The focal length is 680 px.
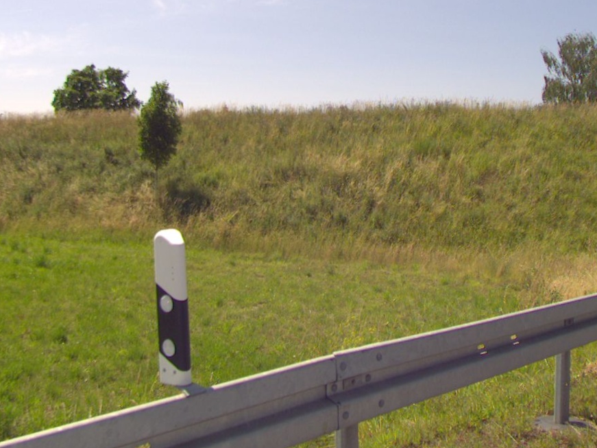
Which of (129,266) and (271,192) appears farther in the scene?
(271,192)

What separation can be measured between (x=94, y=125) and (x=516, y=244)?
25.2 meters

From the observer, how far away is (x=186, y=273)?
22.2m

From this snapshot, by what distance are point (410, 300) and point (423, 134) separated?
53.4ft

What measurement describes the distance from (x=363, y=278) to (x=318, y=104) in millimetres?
16783

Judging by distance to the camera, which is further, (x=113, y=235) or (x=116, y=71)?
(x=116, y=71)

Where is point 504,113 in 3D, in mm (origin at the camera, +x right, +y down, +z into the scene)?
(10793, -5553, 35093)

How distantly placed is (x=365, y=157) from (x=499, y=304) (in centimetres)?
1552

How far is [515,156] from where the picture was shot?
1245 inches

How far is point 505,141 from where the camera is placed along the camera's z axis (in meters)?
32.9

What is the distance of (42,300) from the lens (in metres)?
17.3

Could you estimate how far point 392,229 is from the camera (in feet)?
91.5

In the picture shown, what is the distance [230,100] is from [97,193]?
9.59m

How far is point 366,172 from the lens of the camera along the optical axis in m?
31.5

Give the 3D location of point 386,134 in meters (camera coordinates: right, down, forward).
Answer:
(4.41, -4.30, 33.89)

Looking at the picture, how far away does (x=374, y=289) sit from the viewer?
2027 cm

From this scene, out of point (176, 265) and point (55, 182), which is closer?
point (176, 265)

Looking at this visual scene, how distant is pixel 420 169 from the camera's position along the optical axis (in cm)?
3061

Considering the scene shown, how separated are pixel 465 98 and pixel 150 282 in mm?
21345

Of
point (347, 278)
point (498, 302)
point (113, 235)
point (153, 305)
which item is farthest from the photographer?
point (113, 235)

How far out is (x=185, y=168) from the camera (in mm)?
34487

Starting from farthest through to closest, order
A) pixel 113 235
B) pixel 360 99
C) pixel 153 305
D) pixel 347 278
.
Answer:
pixel 360 99
pixel 113 235
pixel 347 278
pixel 153 305

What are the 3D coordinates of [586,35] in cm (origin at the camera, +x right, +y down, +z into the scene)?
(3326, -2095, 7706)
